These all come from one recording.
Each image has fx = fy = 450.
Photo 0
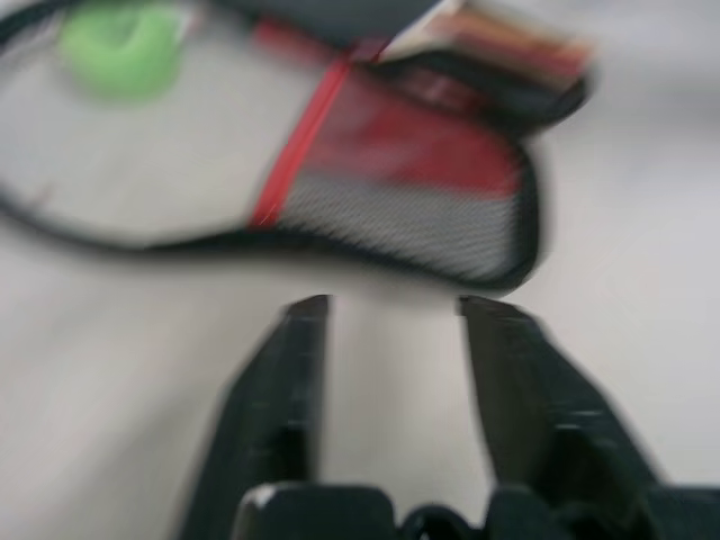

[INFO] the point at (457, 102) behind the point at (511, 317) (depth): 6 inches
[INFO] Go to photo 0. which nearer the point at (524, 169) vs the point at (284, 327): the point at (284, 327)
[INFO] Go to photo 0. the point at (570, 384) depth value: 3 inches
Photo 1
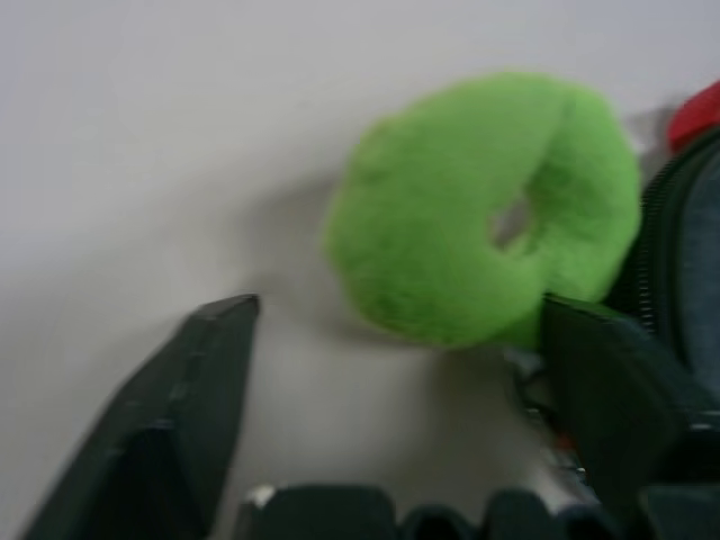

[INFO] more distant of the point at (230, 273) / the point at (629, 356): the point at (230, 273)
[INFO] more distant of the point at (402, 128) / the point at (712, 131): the point at (712, 131)
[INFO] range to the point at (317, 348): 4 inches
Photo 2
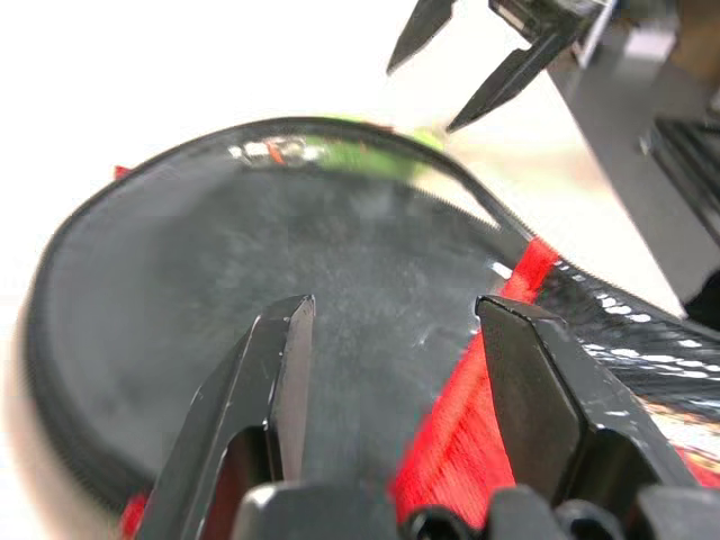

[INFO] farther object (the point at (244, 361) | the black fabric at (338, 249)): the black fabric at (338, 249)
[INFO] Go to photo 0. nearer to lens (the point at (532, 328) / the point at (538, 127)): the point at (532, 328)
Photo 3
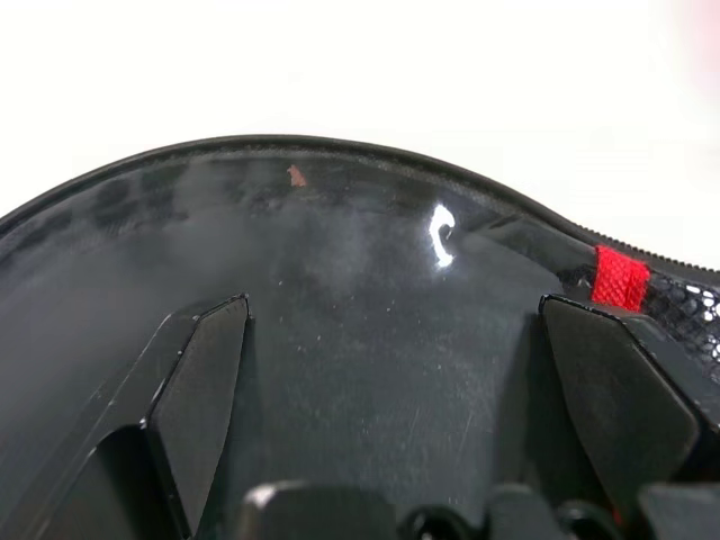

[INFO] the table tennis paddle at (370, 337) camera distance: 4 inches
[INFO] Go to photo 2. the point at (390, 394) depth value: 6 inches
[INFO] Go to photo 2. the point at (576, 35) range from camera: 9 inches
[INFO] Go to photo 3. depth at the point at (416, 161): 5 inches
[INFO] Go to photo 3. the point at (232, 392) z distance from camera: 4 inches
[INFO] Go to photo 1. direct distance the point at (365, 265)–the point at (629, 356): 2 inches
